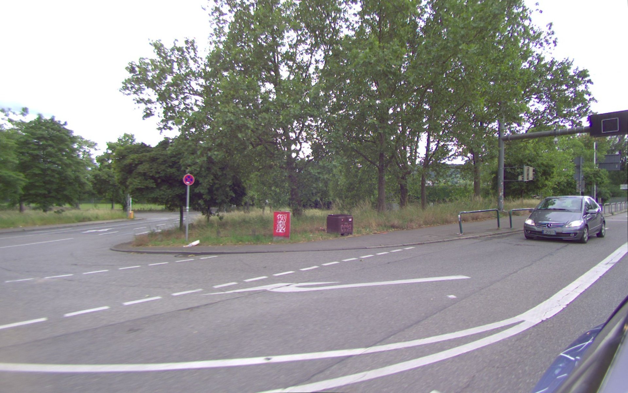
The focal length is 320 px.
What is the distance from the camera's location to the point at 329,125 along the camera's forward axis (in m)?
13.0

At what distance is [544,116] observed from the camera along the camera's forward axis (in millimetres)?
26767

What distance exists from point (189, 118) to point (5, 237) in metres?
15.8

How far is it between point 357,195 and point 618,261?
2054 centimetres

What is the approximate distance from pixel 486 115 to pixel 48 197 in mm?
41315

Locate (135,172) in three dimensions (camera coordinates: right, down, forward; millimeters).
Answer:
(-8531, -979, 15932)

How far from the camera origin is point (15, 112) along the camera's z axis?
40.5 m

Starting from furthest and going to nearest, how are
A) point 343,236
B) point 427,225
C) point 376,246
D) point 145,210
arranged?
point 145,210 > point 427,225 > point 343,236 > point 376,246

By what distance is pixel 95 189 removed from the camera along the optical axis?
47.1 m

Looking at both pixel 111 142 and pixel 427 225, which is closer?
pixel 427 225

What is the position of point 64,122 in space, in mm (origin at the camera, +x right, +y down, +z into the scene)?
(-27300, -7536, 36195)

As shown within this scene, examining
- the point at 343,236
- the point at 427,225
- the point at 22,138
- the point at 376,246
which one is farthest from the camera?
the point at 22,138

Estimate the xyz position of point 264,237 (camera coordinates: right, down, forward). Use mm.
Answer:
(-1637, 1562, 11724)

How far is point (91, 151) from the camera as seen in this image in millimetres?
70629

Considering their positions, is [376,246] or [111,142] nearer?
[376,246]

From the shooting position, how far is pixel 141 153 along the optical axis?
15.9 meters

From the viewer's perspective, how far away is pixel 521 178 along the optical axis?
72.6 ft

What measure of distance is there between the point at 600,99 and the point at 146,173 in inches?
1196

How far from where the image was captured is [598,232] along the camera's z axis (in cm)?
1179

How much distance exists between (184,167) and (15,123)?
39788 millimetres

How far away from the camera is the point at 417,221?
14968 millimetres

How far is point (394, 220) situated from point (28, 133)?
3947cm

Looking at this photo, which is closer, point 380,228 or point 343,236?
point 343,236
